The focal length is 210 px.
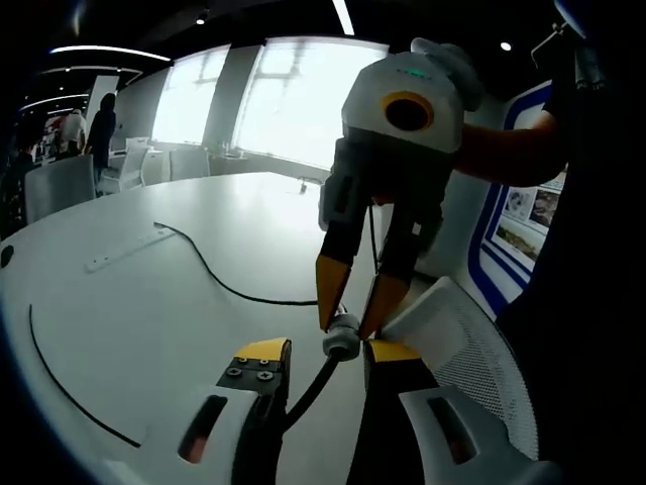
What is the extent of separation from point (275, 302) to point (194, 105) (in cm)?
410.0

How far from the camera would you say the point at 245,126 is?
8.388ft

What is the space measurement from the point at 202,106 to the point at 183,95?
2.695 ft

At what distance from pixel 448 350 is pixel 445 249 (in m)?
2.30

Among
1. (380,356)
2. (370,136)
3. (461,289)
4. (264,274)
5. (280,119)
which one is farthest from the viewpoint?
(280,119)

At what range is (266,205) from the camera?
96.8 cm

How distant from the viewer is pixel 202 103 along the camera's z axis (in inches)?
102.47

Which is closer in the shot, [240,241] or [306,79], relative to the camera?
[240,241]

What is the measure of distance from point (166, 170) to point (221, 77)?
1793mm

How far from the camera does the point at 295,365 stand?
10.80 inches

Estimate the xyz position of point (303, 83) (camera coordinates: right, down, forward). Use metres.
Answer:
(-0.301, -2.051, 2.150)

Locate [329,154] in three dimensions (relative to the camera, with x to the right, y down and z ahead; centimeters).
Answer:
(3.1, -105.9, 235.5)

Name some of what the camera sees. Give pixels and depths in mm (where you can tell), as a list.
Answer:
- gland (340, 343): 115 mm
- black cable (314, 393)

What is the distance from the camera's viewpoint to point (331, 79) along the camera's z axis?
2.04 metres

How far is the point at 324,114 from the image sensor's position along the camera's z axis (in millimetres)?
2220

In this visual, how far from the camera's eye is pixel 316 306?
415 millimetres

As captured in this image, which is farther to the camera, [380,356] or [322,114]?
[322,114]

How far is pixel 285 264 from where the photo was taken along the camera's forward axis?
1.750 feet
